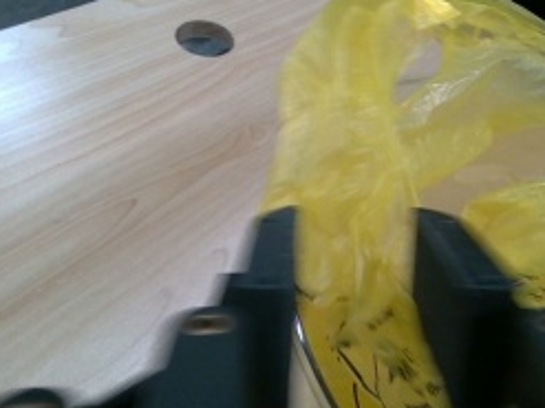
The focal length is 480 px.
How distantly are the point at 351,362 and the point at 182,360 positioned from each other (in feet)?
0.19

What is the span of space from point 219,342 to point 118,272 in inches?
8.94

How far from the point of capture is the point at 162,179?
322 millimetres

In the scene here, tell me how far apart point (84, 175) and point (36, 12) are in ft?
4.34

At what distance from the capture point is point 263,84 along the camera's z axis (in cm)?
39.8

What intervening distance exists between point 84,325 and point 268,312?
210 millimetres

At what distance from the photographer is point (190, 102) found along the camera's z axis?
1.216ft

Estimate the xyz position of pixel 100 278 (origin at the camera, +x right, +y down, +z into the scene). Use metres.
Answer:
(-0.095, 0.042, 0.274)

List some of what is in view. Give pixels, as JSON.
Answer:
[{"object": "bag", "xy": [508, 177]}]

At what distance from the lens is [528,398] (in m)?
0.07

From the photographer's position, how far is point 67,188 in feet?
1.01

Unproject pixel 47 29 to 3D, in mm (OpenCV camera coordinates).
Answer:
(-173, -135, 391)

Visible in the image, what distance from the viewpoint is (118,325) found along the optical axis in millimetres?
260

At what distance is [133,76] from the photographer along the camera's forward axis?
0.38 metres

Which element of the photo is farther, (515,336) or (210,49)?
(210,49)

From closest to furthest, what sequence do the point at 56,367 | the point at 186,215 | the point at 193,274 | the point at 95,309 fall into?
the point at 56,367, the point at 95,309, the point at 193,274, the point at 186,215

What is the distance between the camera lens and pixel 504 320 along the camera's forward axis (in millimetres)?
74

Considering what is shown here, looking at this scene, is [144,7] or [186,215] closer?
[186,215]
